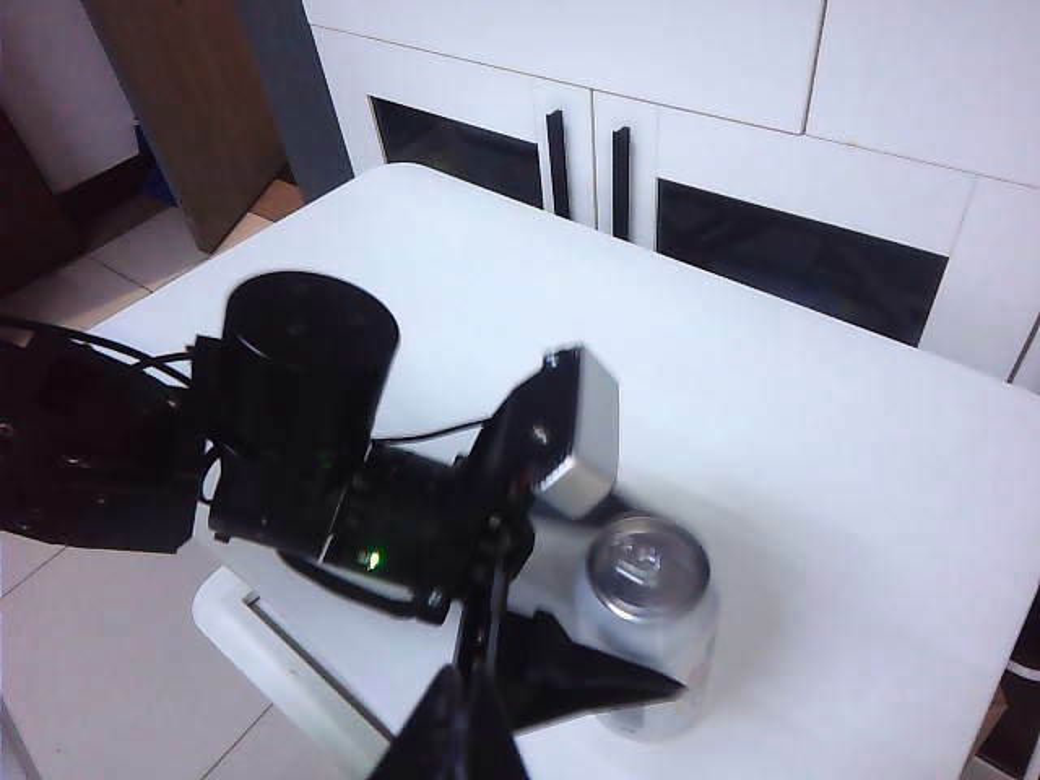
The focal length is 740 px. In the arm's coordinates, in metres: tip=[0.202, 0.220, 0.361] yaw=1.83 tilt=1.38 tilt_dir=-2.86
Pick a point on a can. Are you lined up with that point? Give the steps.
Can: pixel (644, 593)
Going straight down, the gripper lands: below the picture
Error right in the picture: about 0.034 m
Error up in the picture: about 0.128 m
Picture right, in the arm's axes = (cos(yaw), sin(yaw)) = (cos(1.83), sin(1.83)) = (-0.256, 0.967)
Picture up, in the arm's axes = (-sin(yaw), cos(yaw)) = (-0.967, -0.256)
Move = error right * picture right + error up * picture up = 0.034 * (-0.256, 0.967) + 0.128 * (-0.967, -0.256) = (-0.132, 0.000) m
Target = tip + move = (0.202, 0.220) + (-0.132, 0.000) = (0.070, 0.220) m
Length of the move = sqrt((-0.132)^2 + 0.000^2) = 0.132 m
Lined up (within 0.02 m)? 0.132 >= 0.02, so no
